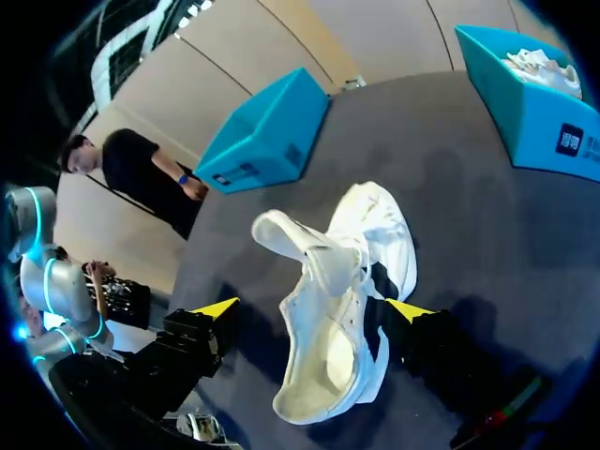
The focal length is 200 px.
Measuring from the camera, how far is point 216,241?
54.6cm

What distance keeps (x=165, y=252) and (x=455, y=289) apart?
1.779m

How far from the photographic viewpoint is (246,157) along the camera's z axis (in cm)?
38.1

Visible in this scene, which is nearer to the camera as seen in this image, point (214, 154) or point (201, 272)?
point (201, 272)

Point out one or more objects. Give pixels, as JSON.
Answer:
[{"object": "white shoe", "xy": [339, 310]}]

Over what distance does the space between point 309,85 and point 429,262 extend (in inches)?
19.32

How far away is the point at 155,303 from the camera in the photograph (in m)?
0.961

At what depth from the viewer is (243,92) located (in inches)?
58.62

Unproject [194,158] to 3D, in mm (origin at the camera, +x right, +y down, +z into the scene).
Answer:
(-1100, -665, 1504)

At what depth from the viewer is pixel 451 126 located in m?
0.246

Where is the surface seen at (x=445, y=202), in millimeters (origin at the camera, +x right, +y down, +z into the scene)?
(177, -37, 219)

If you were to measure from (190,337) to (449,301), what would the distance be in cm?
23.8

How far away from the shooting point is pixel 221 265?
476mm

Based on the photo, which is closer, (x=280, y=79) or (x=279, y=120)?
(x=279, y=120)

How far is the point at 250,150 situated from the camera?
35.0cm

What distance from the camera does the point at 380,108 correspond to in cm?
36.4

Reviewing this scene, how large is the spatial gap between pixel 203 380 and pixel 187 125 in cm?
183.1

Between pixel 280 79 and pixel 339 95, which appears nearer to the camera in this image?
pixel 280 79
